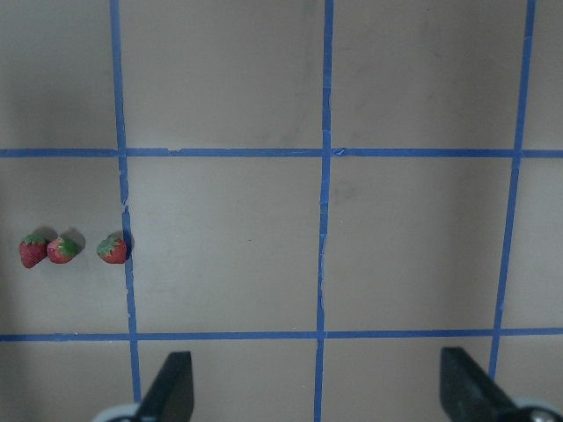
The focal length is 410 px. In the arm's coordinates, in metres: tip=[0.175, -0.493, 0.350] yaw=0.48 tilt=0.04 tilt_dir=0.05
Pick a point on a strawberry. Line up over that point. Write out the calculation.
Strawberry: pixel (33, 245)
Going straight down, the gripper lands at: (284, 224)
Gap right in the picture ≈ -0.296 m
Gap up in the picture ≈ -0.012 m
Picture right, in the arm's axes = (cos(yaw), sin(yaw)) = (cos(0.48), sin(0.48)) = (0.887, 0.462)
Picture up, in the arm's axes = (-sin(yaw), cos(yaw)) = (-0.462, 0.887)
Move = gap right * picture right + gap up * picture up = -0.296 * (0.887, 0.462) + (-0.012) * (-0.462, 0.887) = (-0.257, -0.147) m
New position = tip + move = (0.175, -0.493) + (-0.257, -0.147) = (-0.082, -0.640) m
Length of the move = sqrt((-0.257)^2 + (-0.147)^2) = 0.296 m
Lined up to begin with (within 0.02 m)? 0.296 >= 0.02, so no
